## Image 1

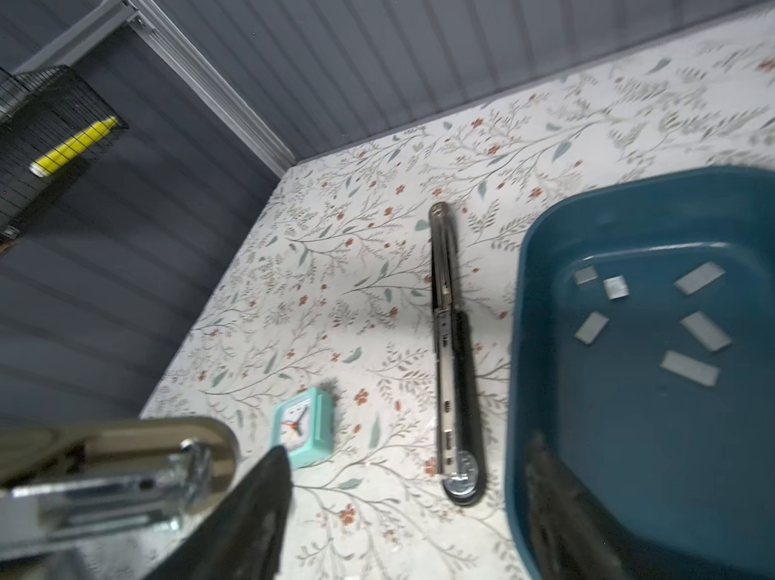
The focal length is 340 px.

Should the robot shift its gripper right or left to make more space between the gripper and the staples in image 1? Left.
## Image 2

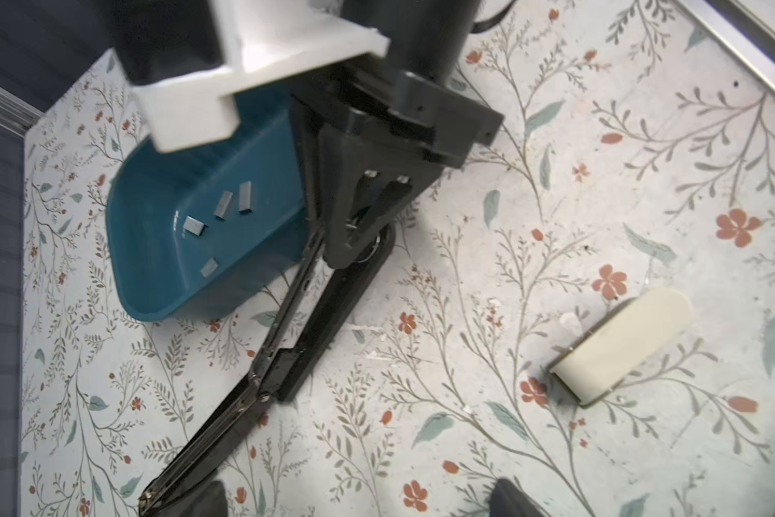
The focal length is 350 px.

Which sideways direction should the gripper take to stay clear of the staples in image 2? Right.
